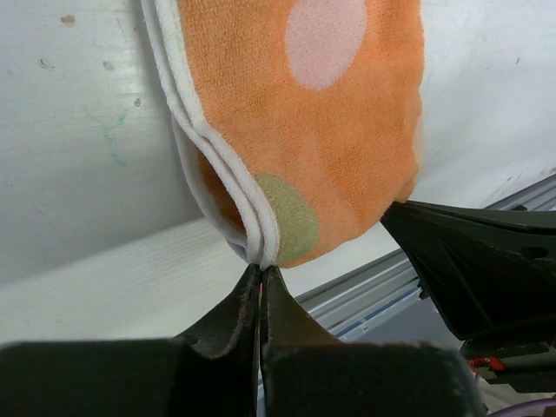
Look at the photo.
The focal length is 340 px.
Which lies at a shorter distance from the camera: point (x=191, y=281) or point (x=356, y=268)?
point (x=191, y=281)
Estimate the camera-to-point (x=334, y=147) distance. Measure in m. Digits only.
0.162
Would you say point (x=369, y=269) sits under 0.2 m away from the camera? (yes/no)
No.
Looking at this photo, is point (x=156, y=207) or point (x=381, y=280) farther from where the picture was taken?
point (x=381, y=280)
